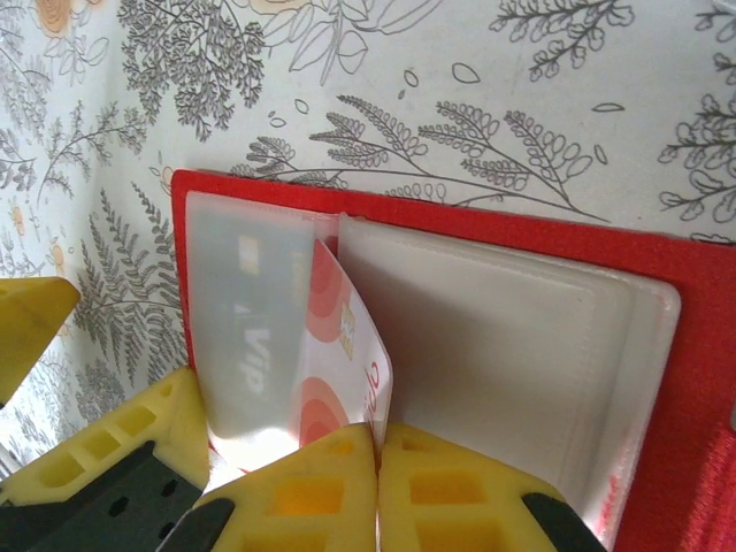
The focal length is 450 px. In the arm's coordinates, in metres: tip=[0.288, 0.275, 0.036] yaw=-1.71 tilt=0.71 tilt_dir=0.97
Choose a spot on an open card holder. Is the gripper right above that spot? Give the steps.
Open card holder: at (519, 237)
Spot straight below the gripper: (425, 412)
Error right in the image ≈ 0.021 m
Error up in the image ≈ 0.042 m
Image right, in the arm's axes = (cos(yaw), sin(yaw)) = (cos(-1.71), sin(-1.71)) = (-0.139, -0.990)
Image up, in the arm's axes = (-sin(yaw), cos(yaw)) = (0.990, -0.139)
Move = error right * image right + error up * image up = 0.021 * (-0.139, -0.990) + 0.042 * (0.990, -0.139) = (0.039, -0.027) m
Goal = tip + move = (0.288, 0.275) + (0.039, -0.027) = (0.327, 0.248) m
Distance to move = sqrt(0.039^2 + (-0.027)^2) = 0.047 m
Lined up (within 0.02 m)? 0.047 >= 0.02, so no
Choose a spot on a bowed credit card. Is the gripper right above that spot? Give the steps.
Bowed credit card: at (339, 332)
Spot straight below the gripper: (425, 412)
Error right in the image ≈ -0.020 m
Error up in the image ≈ 0.018 m
Image right, in the arm's axes = (cos(yaw), sin(yaw)) = (cos(-1.71), sin(-1.71)) = (-0.139, -0.990)
Image up, in the arm's axes = (-sin(yaw), cos(yaw)) = (0.990, -0.139)
Move = error right * image right + error up * image up = -0.020 * (-0.139, -0.990) + 0.018 * (0.990, -0.139) = (0.021, 0.017) m
Goal = tip + move = (0.288, 0.275) + (0.021, 0.017) = (0.309, 0.292) m
Distance to move = sqrt(0.021^2 + 0.017^2) = 0.027 m
Lined up (within 0.02 m)? 0.027 >= 0.02, so no
